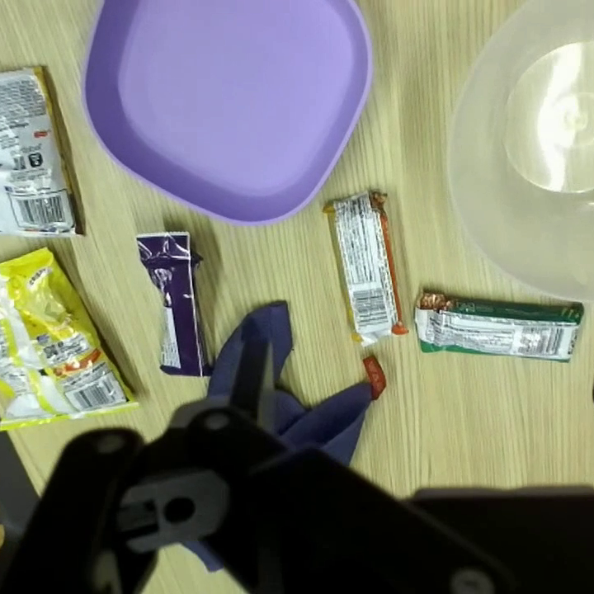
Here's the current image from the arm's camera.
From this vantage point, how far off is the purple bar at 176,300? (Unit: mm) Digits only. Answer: 475
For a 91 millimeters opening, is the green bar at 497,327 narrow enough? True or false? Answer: true
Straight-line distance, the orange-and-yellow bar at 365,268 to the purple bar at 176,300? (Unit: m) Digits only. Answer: 0.151
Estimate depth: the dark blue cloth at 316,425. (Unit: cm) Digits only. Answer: 53.9
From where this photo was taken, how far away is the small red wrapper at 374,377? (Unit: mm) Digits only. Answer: 510
